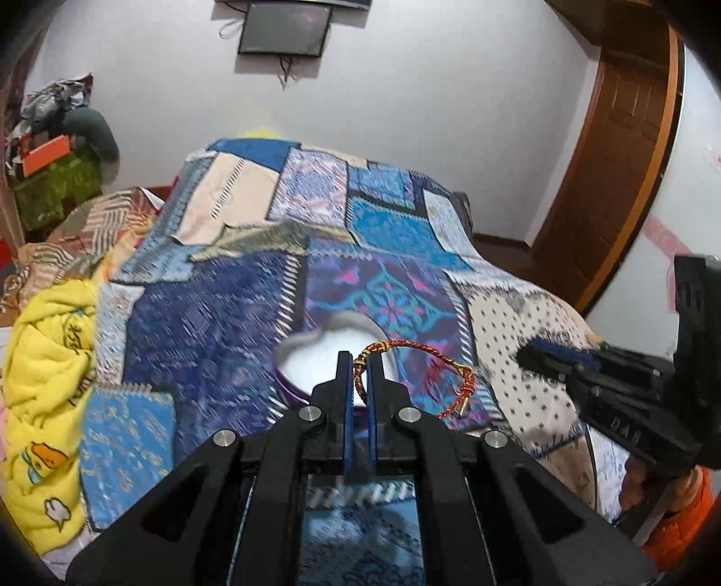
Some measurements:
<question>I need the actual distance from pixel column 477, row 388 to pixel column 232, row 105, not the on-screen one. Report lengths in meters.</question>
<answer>Around 1.479 meters, point to point.</answer>
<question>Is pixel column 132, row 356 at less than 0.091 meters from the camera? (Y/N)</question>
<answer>N</answer>
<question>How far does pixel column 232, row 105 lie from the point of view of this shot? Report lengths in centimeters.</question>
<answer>102.9 centimeters or so.</answer>
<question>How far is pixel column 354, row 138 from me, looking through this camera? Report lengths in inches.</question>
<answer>About 51.5 inches from the camera.</answer>
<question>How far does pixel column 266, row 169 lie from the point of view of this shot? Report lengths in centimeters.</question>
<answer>Depth: 59.7 centimeters.</answer>
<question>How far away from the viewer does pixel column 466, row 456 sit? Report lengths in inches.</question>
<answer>2.5 inches.</answer>
